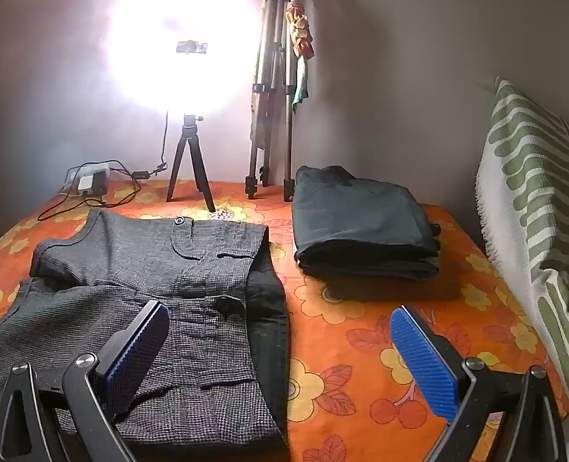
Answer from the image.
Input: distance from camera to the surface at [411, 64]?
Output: 50.6 centimetres.
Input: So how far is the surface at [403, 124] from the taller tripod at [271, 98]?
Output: 33.0 centimetres.
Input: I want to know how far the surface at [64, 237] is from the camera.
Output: 43.1 centimetres.
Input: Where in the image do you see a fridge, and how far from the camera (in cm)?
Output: No fridge visible.
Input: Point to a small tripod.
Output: [198, 161]
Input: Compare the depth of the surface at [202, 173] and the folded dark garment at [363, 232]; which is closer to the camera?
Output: The folded dark garment at [363, 232].
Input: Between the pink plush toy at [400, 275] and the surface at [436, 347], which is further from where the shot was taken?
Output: Pink plush toy not visible.
